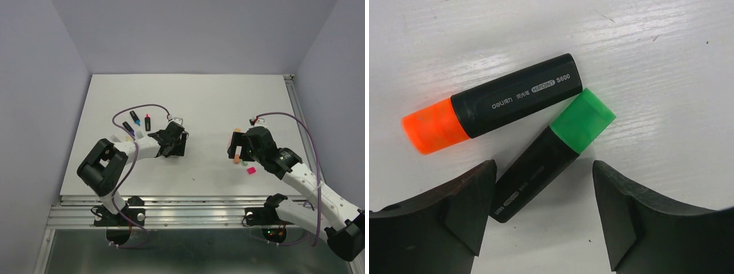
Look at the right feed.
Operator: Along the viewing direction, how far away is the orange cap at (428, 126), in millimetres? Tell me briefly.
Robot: The estimated depth of the orange cap at (428, 126) from the camera is 126 mm.
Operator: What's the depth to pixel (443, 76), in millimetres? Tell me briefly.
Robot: From where the picture was taken, pixel (443, 76) is about 132 mm away.
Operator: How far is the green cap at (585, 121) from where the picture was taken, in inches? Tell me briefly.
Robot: Relative to the camera, the green cap at (585, 121) sits at a depth of 5 in.
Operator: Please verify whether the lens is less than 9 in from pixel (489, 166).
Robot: Yep
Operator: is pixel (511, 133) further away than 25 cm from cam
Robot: Nope
